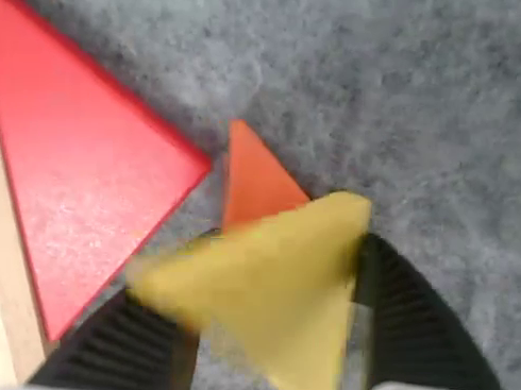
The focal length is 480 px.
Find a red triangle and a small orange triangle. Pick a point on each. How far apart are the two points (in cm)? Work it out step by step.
Red triangle: at (80, 165), depth ≈ 12.2 cm
Small orange triangle: at (255, 187), depth ≈ 12.7 cm
Gap in the image plane ≈ 4.4 cm
Depth gap = 12.7 − 12.2 = 0.5 cm
Straight-line distance = √(gap in the image plane² + depth gap²) = √(4.4² + 0.5²) = 4.4 cm
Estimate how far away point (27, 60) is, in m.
0.115
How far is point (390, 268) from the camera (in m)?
0.111
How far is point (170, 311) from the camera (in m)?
0.096
